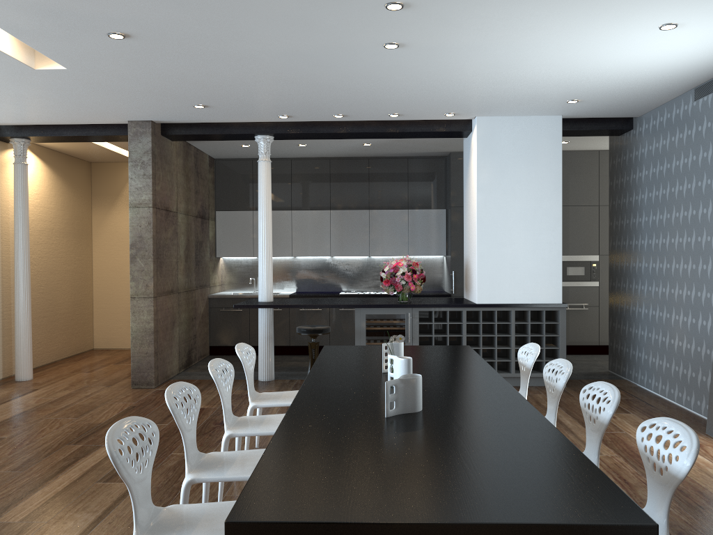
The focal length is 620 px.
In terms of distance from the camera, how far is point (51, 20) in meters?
3.97

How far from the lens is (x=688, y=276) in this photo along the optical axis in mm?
5805

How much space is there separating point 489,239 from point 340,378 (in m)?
3.59

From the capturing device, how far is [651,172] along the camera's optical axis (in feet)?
21.5

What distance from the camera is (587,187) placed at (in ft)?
29.5

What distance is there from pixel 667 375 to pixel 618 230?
196 cm

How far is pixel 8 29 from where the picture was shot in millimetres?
4124

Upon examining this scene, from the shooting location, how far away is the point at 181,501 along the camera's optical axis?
2887 mm

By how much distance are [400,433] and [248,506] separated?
0.90 meters

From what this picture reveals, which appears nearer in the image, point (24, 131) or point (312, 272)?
point (24, 131)

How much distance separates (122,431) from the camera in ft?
7.66

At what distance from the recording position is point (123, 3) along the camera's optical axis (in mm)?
3716

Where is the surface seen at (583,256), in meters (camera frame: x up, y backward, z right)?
(0.16, -9.01, 3.31)

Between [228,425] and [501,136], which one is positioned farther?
[501,136]

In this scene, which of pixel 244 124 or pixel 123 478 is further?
pixel 244 124

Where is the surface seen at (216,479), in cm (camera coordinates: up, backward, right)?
(-99, -289, -65)

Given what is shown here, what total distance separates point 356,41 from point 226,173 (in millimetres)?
5554

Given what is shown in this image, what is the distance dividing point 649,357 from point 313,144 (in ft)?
16.1

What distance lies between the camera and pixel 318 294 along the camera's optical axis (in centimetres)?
922

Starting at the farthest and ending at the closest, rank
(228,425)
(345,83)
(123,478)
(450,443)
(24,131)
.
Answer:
(24,131)
(345,83)
(228,425)
(450,443)
(123,478)

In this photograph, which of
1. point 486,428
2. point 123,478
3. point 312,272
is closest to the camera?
point 123,478

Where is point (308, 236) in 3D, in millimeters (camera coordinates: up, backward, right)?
(479, -9545, -748)

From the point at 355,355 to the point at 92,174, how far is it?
708cm
